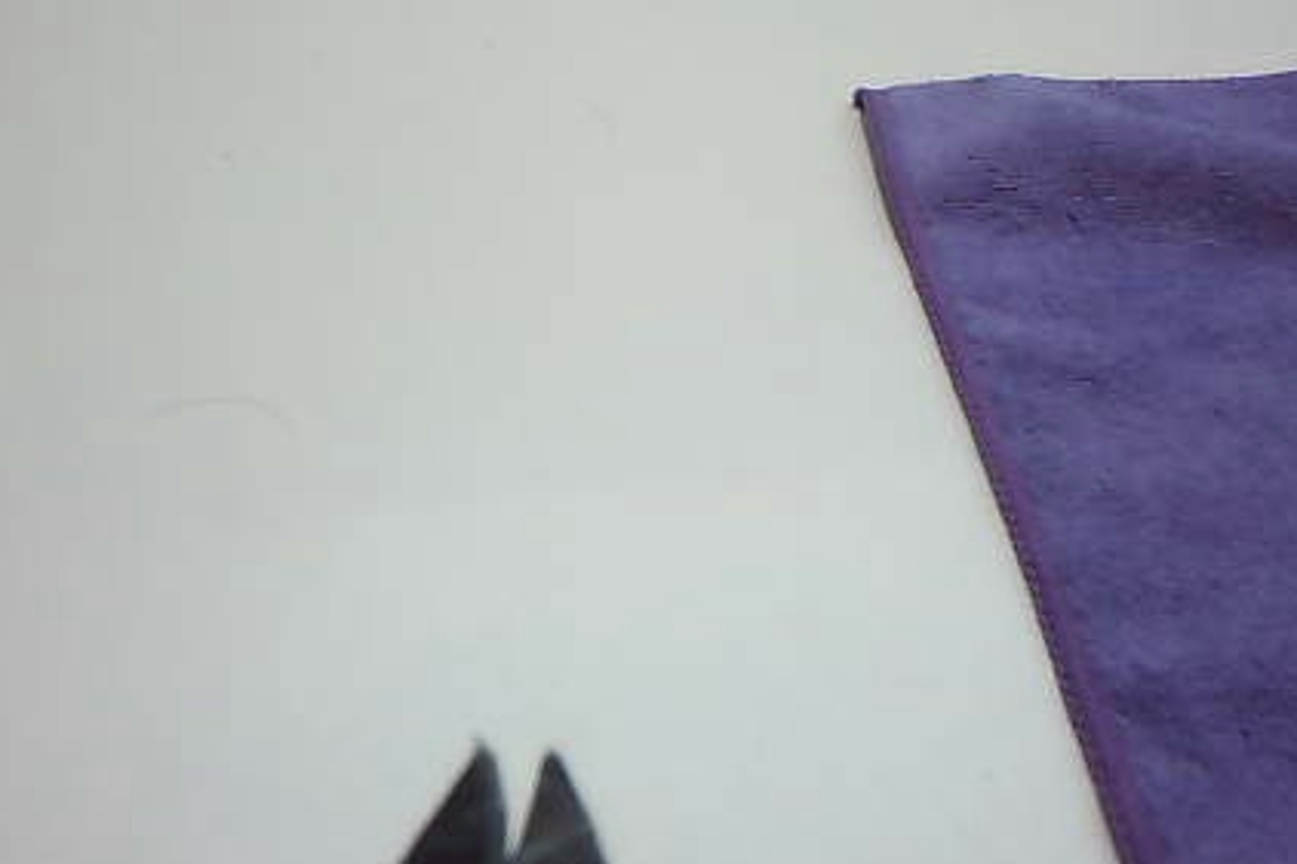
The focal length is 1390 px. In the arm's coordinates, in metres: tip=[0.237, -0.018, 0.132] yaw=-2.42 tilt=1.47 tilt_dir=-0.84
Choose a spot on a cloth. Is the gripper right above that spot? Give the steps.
Cloth: pixel (1270, 324)
Going straight down, the gripper lands: below the picture
Offset right in the picture ≈ 0.125 m
Offset up in the picture ≈ 0.167 m
Picture right, in the arm's axes = (cos(yaw), sin(yaw)) = (cos(-2.42), sin(-2.42)) = (-0.751, -0.661)
Picture up, in the arm's axes = (-sin(yaw), cos(yaw)) = (0.661, -0.751)
Move = offset right × picture right + offset up × picture up = 0.125 × (-0.751, -0.661) + 0.167 × (0.661, -0.751) = (0.017, -0.208) m
New position = tip + move = (0.237, -0.018) + (0.017, -0.208) = (0.254, -0.226) m
Length of the move = √(0.017² + (-0.208)²) = 0.209 m
Lined up (within 0.02 m)? 0.209 ≥ 0.02, so no
